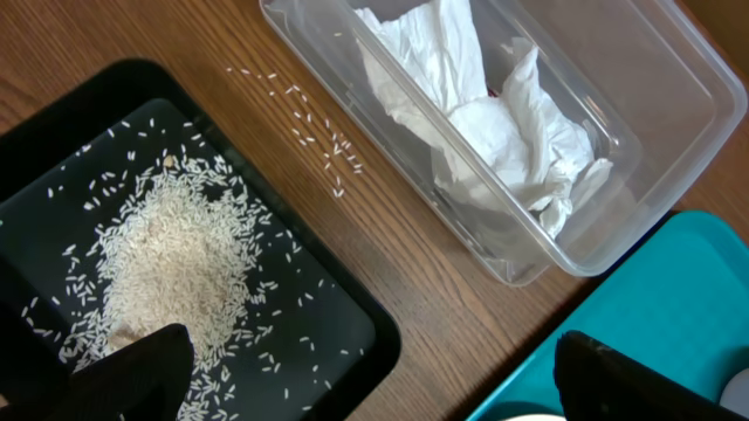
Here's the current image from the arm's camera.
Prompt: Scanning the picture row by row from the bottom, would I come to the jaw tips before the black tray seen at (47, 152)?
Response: yes

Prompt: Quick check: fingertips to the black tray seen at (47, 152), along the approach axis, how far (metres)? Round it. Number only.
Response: 0.19

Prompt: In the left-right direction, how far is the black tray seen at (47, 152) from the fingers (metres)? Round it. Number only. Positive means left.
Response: 0.23

